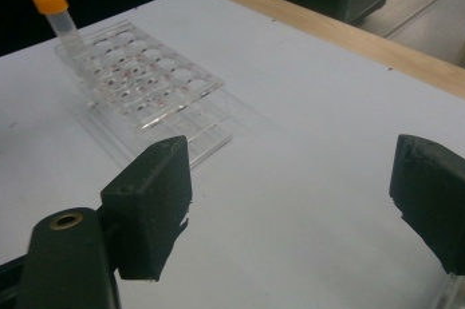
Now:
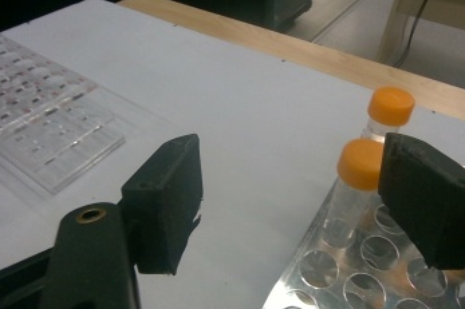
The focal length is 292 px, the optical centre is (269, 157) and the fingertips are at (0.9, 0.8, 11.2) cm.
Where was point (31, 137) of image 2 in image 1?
[163, 132]
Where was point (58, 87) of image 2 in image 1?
[185, 82]
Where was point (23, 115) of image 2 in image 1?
[158, 110]
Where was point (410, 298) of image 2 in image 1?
out of view
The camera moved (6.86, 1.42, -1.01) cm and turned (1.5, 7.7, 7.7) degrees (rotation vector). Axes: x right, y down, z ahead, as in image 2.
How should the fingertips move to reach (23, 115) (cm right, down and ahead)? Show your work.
Match in image 1: (158, 110)
Lens distortion: small
Without the rotation = (158, 110) rotated by (-1.5, -7.7, -7.7) degrees = (106, 134)
Parallax in x = 106 - 23 = 83 px
Pixels from centre = 106 - 269 = -163 px
Depth = (focal length * move right - pixels from centre * move ahead) / parallax = (292 * 6.86 - (-163) * (-1.01)) / 83 = (2003.12 - 164.63) / 83 = 1838.49 / 83 = 22.2 cm
Right of the camera ≈ -19.0 cm
Down from the camera ≈ -3.2 cm
Offset = (right, down, depth) - fingertips = (-19.0, -3.2, 22.2) - (0.9, 0.8, 11.2) = (-19.9, -4.0, 11.0) cm
Between the fingers? no
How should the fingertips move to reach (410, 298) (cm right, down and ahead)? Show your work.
Match in image 1: out of view, so can't triangulate
Depth by eye ≈ 13.8 cm
Right of the camera = (x - centre x) * depth / focal length = (410 - 269) * 13.8 / 292 = 6.7 cm
Down from the camera = (y - centre y) * depth / focal length = (298 - 157) * 13.8 / 292 = 6.7 cm
Offset = (right, down, depth) - fingertips = (6.7, 6.7, 13.8) - (0.9, 0.8, 11.2) = (5.8, 5.9, 2.6) cm
Between the fingers? no
